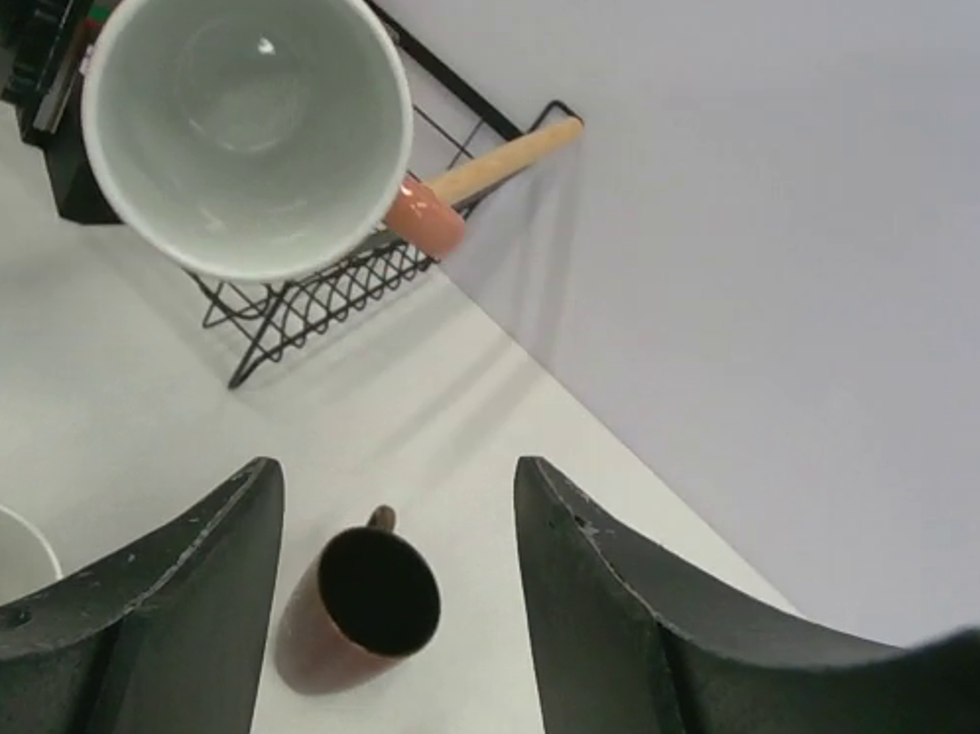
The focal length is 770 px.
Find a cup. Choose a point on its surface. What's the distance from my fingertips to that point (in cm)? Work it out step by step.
Where the fingertips would meet: pixel (397, 473), depth ~ 14.9 cm
Cup: pixel (363, 612), depth ~ 41.4 cm
Forward = object depth - fingertip depth = 41.4 - 14.9 = 26.5 cm
Right of the fingertips ~ -2.5 cm
Down from the fingertips ~ 11.1 cm
Straight-line distance = sqrt(forward**2 + right**2 + down**2) = sqrt(26.5**2 + (-2.5)**2 + 11.1**2) = 28.8 cm
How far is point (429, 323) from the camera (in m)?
0.68
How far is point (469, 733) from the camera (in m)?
0.44
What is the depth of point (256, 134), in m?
0.24
